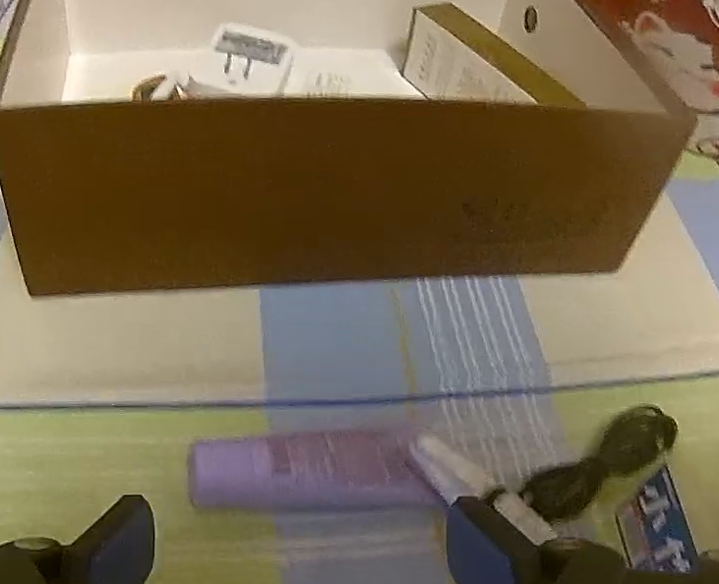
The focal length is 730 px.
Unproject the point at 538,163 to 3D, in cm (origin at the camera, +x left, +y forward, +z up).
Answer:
(-8.7, 34.7, 6.3)

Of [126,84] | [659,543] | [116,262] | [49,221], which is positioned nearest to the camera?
[659,543]

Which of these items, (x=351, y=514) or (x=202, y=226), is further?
(x=202, y=226)

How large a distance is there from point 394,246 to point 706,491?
20.8 centimetres

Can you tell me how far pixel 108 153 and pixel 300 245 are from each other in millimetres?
108

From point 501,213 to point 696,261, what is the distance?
17.8 cm

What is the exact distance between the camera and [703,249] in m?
0.468

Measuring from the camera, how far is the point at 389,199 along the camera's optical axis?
0.348 meters

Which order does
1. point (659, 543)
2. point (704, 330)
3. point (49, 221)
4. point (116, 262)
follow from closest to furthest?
point (659, 543)
point (49, 221)
point (116, 262)
point (704, 330)

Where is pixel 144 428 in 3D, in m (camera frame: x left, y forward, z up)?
(0.096, 0.315, -0.061)

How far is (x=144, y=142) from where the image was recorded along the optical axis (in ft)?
0.958

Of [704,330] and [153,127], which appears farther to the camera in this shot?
[704,330]

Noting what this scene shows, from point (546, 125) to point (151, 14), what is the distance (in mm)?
312

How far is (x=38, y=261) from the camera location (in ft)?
1.084

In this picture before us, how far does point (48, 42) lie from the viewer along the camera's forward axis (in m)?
0.409

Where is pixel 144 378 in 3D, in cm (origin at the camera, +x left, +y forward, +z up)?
(10.1, 33.3, -4.0)

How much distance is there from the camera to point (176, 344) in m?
0.349

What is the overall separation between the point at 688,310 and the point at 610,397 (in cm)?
10.0

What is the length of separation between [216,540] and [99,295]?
0.146 metres

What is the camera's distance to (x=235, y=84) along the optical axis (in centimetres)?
43.6

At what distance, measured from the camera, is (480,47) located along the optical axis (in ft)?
1.539

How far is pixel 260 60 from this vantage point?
1.506 feet

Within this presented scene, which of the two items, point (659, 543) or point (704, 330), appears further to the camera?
point (704, 330)
